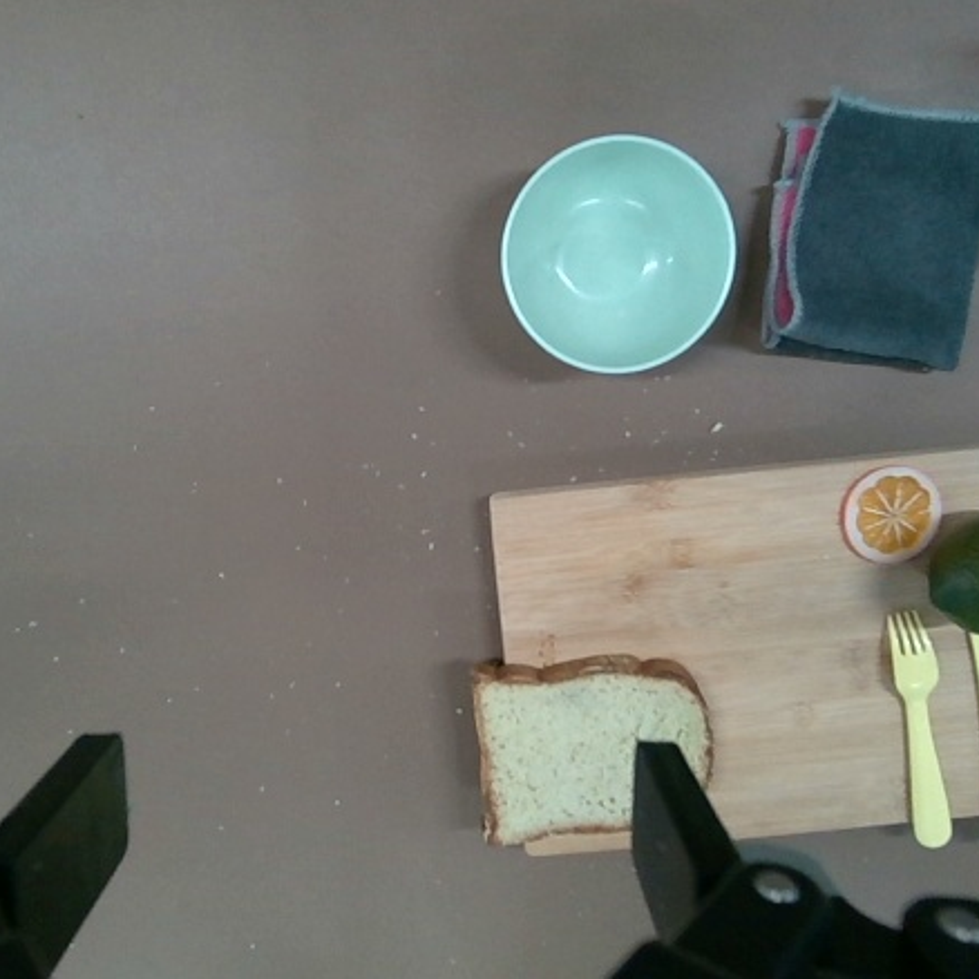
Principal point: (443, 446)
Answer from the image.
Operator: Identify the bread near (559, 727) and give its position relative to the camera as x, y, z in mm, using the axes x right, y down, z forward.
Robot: (69, 168, 516)
